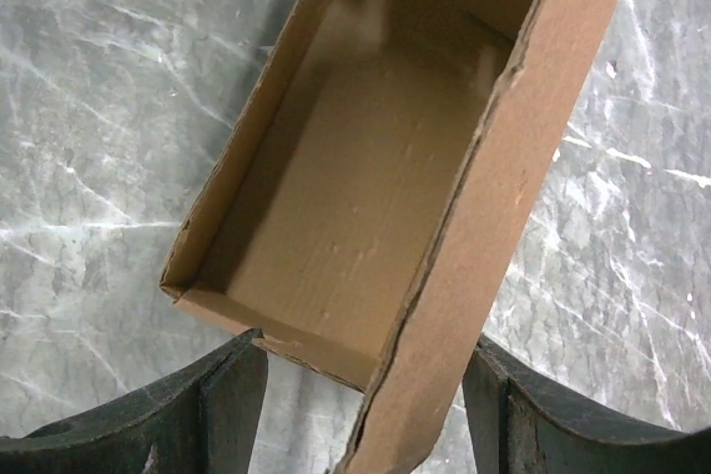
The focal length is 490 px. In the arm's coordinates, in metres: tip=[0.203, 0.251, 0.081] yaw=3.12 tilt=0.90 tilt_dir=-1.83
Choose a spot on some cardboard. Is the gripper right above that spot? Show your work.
Cardboard: pixel (352, 228)
Going straight down, the gripper lands at: (372, 337)
Gap right in the picture ≈ 0.010 m, ignoring height (the point only appears left of the landing spot because of the viewpoint)
Gap up in the picture ≈ 0.040 m
Picture right, in the arm's axes = (cos(yaw), sin(yaw)) = (cos(3.12), sin(3.12)) = (-1.000, 0.022)
Picture up, in the arm's axes = (-sin(yaw), cos(yaw)) = (-0.022, -1.000)
Move = gap right × picture right + gap up × picture up = 0.010 × (-1.000, 0.022) + 0.040 × (-0.022, -1.000) = (-0.011, -0.040) m
Goal = tip + move = (0.203, 0.251) + (-0.011, -0.040) = (0.192, 0.211) m
Distance to move = √((-0.011)² + (-0.040)²) = 0.041 m
Lined up (within 0.02 m)? 0.041 ≥ 0.02, so no
